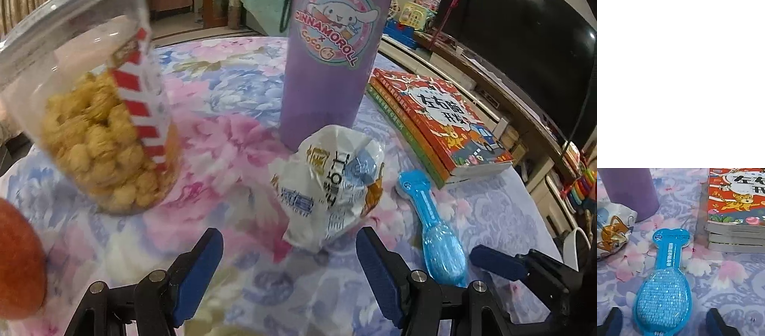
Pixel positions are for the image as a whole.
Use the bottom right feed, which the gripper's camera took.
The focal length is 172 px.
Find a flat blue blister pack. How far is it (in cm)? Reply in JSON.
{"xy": [663, 298], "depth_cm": 12.5}
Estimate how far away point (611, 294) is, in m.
0.15
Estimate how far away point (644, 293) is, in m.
0.13
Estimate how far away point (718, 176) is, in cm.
19.7
